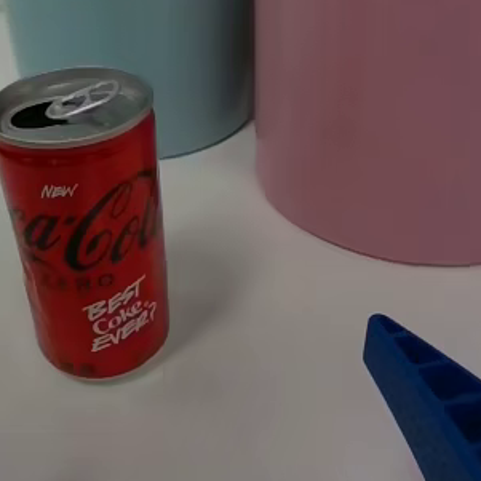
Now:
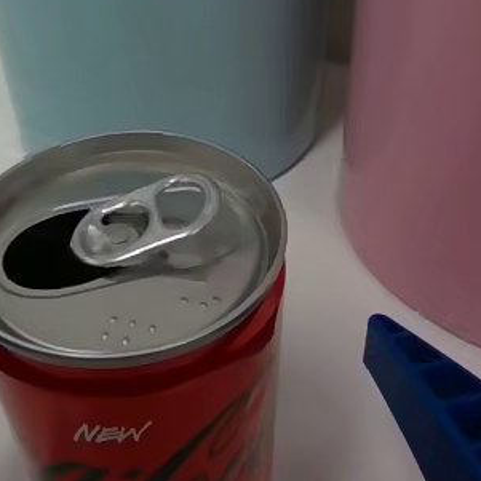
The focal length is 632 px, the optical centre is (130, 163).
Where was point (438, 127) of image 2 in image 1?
[294, 90]
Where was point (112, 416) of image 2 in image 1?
[59, 179]
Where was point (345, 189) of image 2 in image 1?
[256, 147]
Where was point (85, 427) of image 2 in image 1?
[46, 187]
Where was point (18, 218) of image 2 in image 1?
[20, 103]
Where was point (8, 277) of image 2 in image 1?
[13, 125]
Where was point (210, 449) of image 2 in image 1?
[110, 212]
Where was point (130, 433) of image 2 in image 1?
[67, 191]
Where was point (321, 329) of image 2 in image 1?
[228, 235]
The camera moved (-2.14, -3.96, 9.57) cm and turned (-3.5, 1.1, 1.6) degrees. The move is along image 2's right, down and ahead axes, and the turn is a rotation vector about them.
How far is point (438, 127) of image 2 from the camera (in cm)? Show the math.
Same point in image 1: (294, 90)
Lens distortion: small
Corrected for the turn = (294, 90) rotated by (3.5, -1.1, -1.6) degrees = (280, 47)
Shift in x = 280 - 438 = -158 px
Pixels from centre = 280 - 130 = 150 px
Depth = (focal length × move right - pixels from centre × move ahead) / shift = (632 × (-2.14) - 150 × 9.57) / (-158) = (-1352.48 - 1435.5) / (-158) = -2787.98 / (-158) = 17.6 cm
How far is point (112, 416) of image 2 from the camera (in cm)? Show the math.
Same point in image 1: (59, 179)
Lens distortion: small
Corrected for the turn = (59, 179) rotated by (3.5, -1.1, -1.6) degrees = (47, 143)
Shift in y = 143 - 416 = -273 px
Pixels from centre = 143 - 163 = -20 px
Depth = (focal length × move down - pixels from centre × move ahead) / shift = (632 × (-3.96) - (-20) × 9.57) / (-273) = (-2502.72 - (-191.4)) / (-273) = -2311.32 / (-273) = 8.5 cm
